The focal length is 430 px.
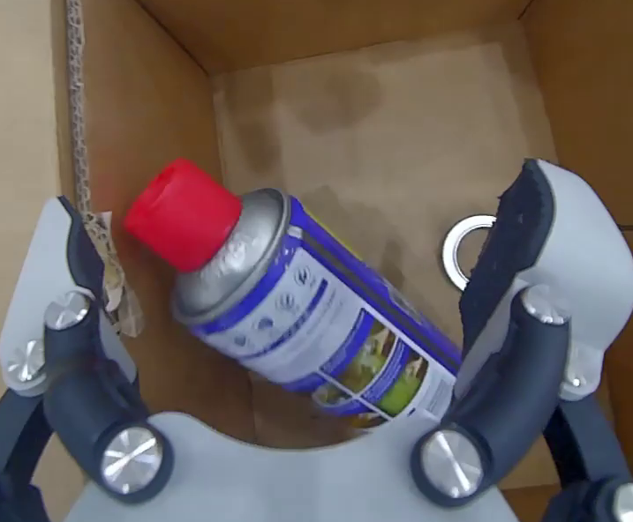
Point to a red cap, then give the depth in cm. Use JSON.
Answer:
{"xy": [183, 203], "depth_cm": 13.6}

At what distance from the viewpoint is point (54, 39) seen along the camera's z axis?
0.411 feet

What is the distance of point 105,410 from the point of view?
7.1 cm

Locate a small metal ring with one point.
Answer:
(452, 249)

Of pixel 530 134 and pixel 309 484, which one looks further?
pixel 530 134

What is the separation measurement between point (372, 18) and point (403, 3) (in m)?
0.020

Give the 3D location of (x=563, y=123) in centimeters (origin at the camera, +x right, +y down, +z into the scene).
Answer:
(14.3, -7.8, 23.1)

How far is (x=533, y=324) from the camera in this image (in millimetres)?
76

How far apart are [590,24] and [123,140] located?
21.9cm

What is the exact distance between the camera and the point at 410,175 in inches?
10.40

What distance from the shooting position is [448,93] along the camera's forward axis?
0.254 m

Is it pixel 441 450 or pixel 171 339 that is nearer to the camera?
pixel 441 450

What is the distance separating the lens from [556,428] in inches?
3.32

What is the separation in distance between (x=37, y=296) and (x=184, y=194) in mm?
58

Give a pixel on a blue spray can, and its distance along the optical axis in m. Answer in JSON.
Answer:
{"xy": [306, 305], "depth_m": 0.143}

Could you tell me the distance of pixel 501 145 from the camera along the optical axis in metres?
0.255

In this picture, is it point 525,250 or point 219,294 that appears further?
point 219,294

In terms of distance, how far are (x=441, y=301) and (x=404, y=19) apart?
0.561 ft

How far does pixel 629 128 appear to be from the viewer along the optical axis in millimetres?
179

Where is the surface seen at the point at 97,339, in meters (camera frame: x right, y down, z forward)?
(-0.042, 0.014, 0.081)
